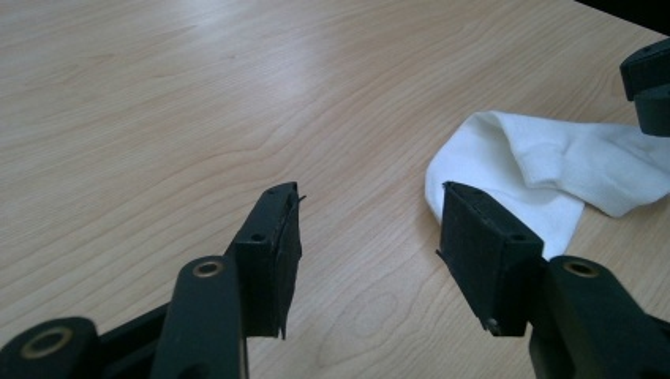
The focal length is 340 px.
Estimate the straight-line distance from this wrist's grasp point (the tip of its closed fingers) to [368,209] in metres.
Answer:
0.071

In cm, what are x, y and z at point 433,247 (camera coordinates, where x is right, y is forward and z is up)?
(4.9, 17.1, -2.9)

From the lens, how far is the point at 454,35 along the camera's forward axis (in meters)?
0.290

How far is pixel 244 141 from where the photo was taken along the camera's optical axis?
0.699ft

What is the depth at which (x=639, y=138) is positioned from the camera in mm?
185

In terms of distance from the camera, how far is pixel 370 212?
18.3 cm

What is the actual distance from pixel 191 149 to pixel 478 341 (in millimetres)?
184

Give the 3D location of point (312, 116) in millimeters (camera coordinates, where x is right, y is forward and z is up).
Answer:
(-15, 228, 49)

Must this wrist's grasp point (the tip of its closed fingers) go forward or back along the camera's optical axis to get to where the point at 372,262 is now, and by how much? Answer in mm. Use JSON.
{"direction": "forward", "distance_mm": 52}

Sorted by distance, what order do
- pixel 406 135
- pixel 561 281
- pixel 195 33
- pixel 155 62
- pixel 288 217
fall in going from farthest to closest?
1. pixel 195 33
2. pixel 155 62
3. pixel 406 135
4. pixel 288 217
5. pixel 561 281

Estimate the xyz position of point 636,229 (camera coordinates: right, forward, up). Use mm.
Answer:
(157, 178, -21)

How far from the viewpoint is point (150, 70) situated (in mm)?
256

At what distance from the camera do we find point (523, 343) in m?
0.144

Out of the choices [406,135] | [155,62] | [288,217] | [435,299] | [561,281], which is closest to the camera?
[561,281]

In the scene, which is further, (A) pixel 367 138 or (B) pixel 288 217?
(A) pixel 367 138

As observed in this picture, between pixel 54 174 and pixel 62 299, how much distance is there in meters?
0.081

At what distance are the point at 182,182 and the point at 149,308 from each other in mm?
71

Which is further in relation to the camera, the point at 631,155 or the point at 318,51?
the point at 318,51

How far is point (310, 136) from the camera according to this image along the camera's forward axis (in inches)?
8.51

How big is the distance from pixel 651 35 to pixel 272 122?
32.7cm

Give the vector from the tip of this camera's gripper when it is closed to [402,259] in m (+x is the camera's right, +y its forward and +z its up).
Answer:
(0.023, 0.053, -0.027)

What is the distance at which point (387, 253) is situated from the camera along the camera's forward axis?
0.554ft

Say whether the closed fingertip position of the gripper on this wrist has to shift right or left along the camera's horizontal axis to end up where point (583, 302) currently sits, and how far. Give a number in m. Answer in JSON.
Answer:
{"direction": "right", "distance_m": 0.032}

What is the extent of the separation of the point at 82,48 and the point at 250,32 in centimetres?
13.3

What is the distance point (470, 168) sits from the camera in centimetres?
19.5

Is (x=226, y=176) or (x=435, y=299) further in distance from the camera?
(x=226, y=176)

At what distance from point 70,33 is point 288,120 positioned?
0.217 m
